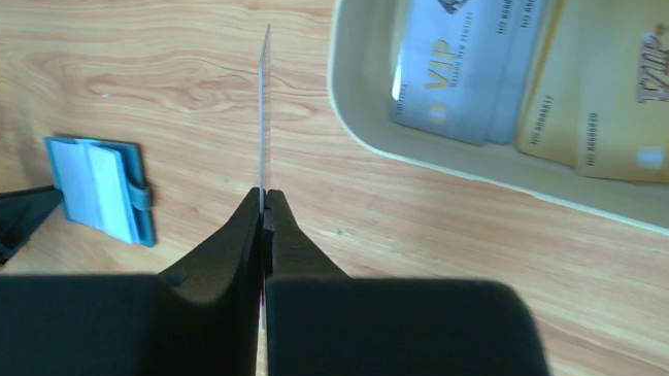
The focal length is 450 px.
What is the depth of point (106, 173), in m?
0.429
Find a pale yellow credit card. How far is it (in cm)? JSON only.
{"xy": [651, 114], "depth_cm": 18.8}
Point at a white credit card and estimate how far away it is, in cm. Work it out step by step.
Pixel: (464, 8)
Edge pixels: (403, 37), (506, 57)
Apparent size = √((506 − 403)² + (57 − 37)²) = 105 px
Actual size ≈ 5.2 cm
Depth = focal length × actual size ÷ apparent size = 450 × 5.2 ÷ 105 = 22.3 cm
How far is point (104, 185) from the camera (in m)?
0.438
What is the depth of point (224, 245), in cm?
9.4
